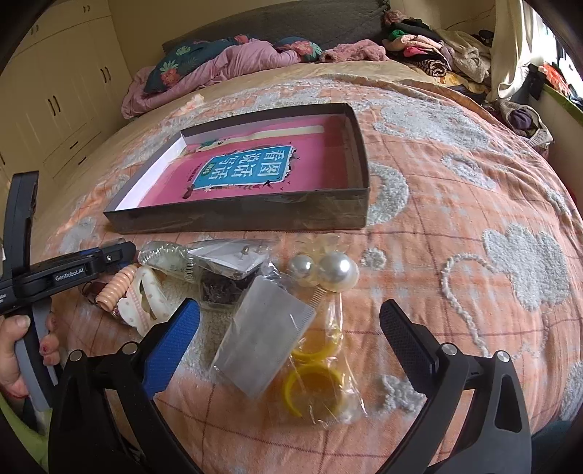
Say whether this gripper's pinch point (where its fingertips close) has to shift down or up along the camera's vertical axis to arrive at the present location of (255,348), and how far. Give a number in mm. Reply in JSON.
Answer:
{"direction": "down", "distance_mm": 24}

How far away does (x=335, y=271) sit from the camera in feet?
0.428

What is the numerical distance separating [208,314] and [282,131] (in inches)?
11.18

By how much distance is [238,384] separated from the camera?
0.114 m

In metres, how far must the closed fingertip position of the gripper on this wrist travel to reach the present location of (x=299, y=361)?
0.037

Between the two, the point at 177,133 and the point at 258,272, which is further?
the point at 177,133

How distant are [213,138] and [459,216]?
1.264 ft

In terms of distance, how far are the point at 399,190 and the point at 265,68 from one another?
4.674ft

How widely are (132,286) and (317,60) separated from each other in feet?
5.193

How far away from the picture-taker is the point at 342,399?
10.0 centimetres

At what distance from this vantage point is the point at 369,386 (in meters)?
0.105

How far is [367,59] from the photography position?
96.5cm

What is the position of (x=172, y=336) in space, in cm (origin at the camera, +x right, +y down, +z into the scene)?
(-5.0, 4.1, 8.0)

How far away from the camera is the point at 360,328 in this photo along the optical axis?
0.426 ft

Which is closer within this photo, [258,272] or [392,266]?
[258,272]

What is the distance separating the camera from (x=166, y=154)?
321 mm

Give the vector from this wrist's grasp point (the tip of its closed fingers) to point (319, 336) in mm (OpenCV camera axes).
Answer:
(17, 24, 0)

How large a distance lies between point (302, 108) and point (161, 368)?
35.5 centimetres

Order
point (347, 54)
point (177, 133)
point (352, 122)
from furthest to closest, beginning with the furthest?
point (347, 54)
point (177, 133)
point (352, 122)

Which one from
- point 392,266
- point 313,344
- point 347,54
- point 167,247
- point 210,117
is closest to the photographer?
point 313,344

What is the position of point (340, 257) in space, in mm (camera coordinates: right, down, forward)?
(30, 11, 133)

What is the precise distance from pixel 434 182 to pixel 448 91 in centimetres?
50.0

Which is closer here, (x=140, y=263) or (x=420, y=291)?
(x=420, y=291)

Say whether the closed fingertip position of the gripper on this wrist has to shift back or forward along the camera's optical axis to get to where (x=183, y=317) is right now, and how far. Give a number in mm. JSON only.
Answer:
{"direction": "back", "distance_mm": 37}

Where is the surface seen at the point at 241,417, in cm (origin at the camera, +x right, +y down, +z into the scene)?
(-3.0, 11.1, 10.4)

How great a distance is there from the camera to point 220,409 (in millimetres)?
109

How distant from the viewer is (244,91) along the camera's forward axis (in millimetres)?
650
